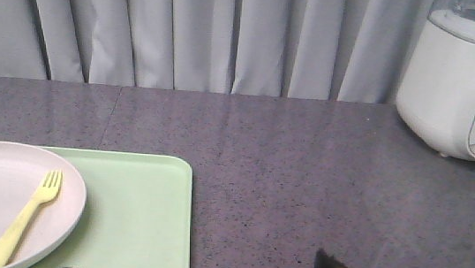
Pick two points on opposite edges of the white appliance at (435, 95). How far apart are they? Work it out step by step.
Real span ~ 23.0 cm
Edges: (435, 1), (435, 149)
Span in pixels = 149 - 1 = 148 px
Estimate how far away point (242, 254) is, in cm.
43.6
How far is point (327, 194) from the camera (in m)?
0.535
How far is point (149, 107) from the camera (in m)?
0.708
